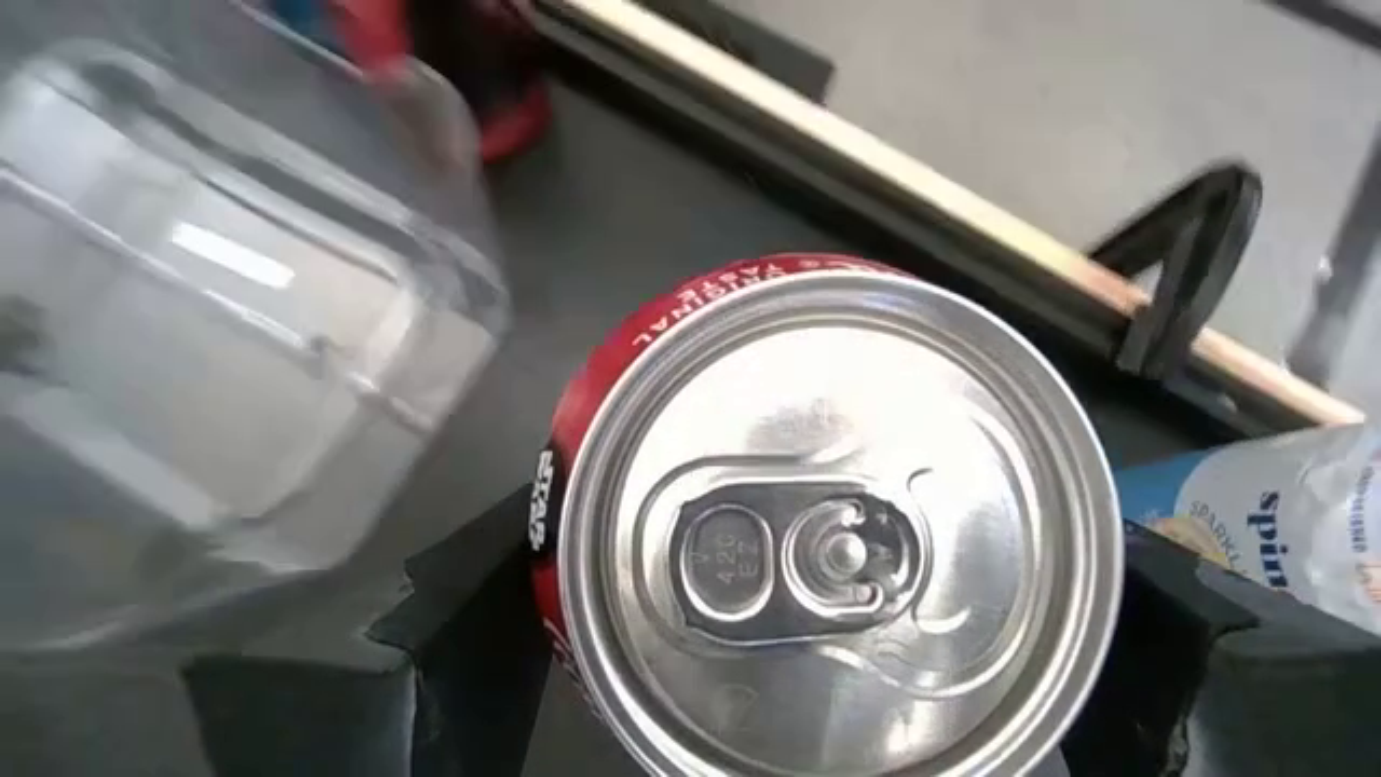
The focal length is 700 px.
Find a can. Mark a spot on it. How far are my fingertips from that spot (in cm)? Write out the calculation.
Where the fingertips would meet: at (769, 511), depth ≈ 10.9 cm
Can: at (827, 532), depth ≈ 7.4 cm
Forward = object depth − fingertip depth = 7.4 − 10.9 = -3.5 cm
Right of the fingertips ≈ 0.3 cm
Down from the fingertips ≈ -0.4 cm
Straight-line distance = √(forward² + right² + down²) = √((-3.5)² + 0.3² + (-0.4)²) = 3.5 cm
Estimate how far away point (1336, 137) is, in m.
1.08
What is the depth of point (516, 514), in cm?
9.0
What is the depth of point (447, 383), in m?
0.26
